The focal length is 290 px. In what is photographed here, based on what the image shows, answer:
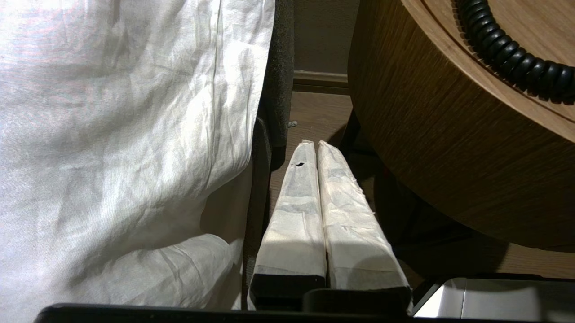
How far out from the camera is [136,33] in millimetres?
155

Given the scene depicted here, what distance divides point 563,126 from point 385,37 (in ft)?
0.444

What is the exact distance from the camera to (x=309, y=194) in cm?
9.7

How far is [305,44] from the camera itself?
0.832 metres

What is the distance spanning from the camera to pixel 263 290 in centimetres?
7.0

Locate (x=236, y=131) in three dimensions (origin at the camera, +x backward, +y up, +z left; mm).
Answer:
(-215, 25, 37)

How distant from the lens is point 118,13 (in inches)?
5.72

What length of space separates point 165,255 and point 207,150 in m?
0.070

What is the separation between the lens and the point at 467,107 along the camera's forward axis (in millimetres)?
190

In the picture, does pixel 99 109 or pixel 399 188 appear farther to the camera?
pixel 399 188

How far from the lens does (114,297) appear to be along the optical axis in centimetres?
13.8

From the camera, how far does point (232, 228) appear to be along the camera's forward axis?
0.305 metres

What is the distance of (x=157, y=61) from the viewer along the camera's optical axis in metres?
0.167

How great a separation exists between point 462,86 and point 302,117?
75.6cm

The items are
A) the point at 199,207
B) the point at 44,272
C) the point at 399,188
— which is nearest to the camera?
the point at 44,272

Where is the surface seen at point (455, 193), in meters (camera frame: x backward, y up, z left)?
(-0.270, -0.027, -0.158)

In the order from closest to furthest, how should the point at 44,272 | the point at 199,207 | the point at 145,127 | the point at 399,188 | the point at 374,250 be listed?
the point at 374,250
the point at 44,272
the point at 145,127
the point at 199,207
the point at 399,188

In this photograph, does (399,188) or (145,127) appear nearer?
(145,127)

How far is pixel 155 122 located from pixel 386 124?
218 millimetres

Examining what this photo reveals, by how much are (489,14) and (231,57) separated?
17.2cm

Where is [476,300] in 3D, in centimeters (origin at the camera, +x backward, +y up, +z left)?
(-46.5, -22.1, -30.7)

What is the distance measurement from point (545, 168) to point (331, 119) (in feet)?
2.503

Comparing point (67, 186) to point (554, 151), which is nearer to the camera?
point (67, 186)
